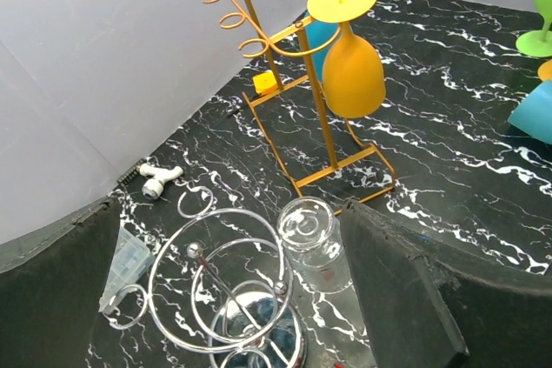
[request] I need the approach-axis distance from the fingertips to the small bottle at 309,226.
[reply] Roughly 0.102 metres.
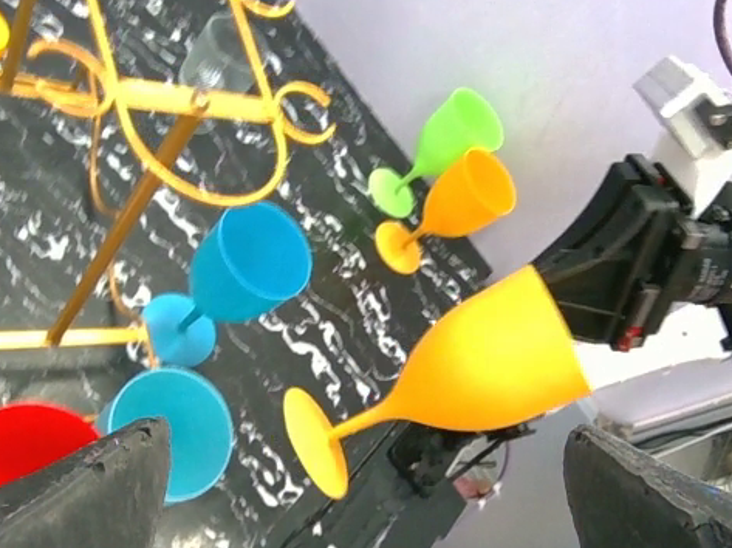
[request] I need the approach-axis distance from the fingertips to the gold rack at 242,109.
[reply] Roughly 0.211 metres.
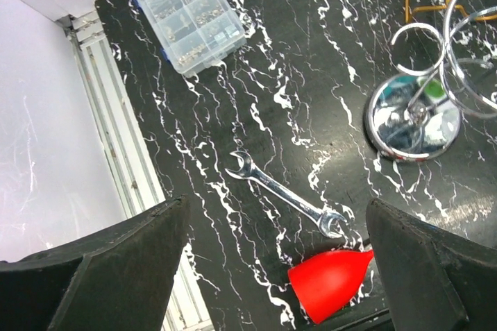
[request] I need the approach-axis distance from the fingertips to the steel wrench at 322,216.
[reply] Roughly 0.167 metres.
